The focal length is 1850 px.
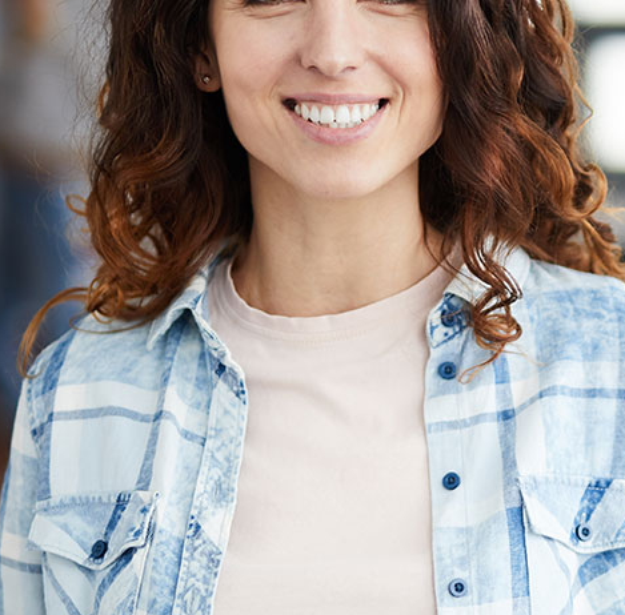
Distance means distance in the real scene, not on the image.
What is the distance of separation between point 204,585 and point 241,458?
0.33 ft

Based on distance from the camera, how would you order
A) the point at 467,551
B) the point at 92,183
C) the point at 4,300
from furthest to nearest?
the point at 4,300
the point at 92,183
the point at 467,551

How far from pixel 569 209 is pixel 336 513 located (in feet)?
1.02

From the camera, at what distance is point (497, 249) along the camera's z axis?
1.38m

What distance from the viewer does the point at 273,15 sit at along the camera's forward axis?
130cm

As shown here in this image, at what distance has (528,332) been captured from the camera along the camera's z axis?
52.1 inches

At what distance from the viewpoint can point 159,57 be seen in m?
1.41

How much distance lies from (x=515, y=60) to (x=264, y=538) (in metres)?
0.39

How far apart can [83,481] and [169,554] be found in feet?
0.31

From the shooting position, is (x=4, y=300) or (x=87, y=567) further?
(x=4, y=300)

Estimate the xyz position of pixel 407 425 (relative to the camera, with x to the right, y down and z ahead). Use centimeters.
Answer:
(7, 8, 130)

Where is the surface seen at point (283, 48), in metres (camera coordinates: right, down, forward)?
(-0.02, -0.18, 1.28)

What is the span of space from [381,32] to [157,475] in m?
0.35

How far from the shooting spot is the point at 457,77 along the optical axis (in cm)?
132

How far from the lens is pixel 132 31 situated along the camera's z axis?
142 centimetres

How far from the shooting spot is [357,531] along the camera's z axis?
4.15 ft

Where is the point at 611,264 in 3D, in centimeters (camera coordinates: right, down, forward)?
(23, -3, 144)

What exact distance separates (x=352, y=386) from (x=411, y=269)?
11 centimetres

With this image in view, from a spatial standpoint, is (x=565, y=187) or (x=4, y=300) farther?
(x=4, y=300)

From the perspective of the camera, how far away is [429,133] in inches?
52.5

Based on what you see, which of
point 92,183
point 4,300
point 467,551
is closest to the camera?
point 467,551

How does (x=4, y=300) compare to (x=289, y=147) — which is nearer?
(x=289, y=147)

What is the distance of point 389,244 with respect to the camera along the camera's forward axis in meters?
1.36
